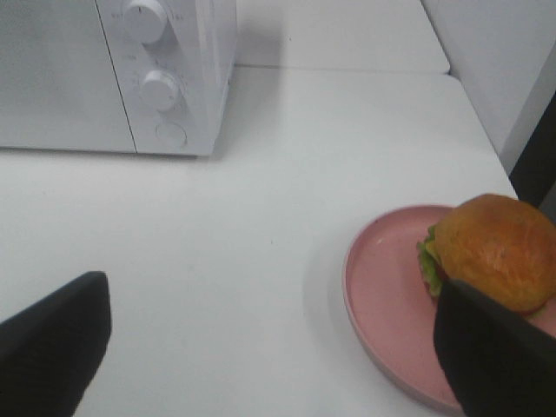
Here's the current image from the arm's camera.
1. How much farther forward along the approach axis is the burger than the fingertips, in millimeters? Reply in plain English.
Ignoring sideways offset, the burger is ahead of the fingertips along the approach axis by 175mm.
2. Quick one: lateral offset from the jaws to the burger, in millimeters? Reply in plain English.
I need to move sideways to line up with the burger, and the move is 160mm right.
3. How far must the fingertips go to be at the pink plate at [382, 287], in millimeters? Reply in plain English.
The pink plate is located 298mm from the end effector's fingertips.
